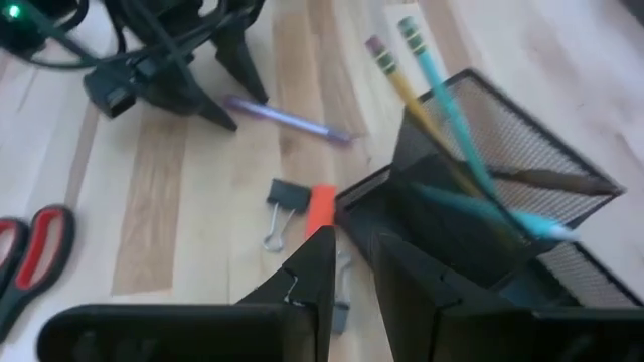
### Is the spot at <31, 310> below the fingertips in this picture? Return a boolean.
True

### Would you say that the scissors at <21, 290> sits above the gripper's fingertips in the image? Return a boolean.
False

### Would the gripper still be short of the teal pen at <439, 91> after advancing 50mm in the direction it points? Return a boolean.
True

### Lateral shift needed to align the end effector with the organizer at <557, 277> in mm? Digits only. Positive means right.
155

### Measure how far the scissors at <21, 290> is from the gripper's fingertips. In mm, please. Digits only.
270

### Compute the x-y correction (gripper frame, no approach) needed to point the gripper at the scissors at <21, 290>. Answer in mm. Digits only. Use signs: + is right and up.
-231, -101

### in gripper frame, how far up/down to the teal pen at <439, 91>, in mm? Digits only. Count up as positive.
39

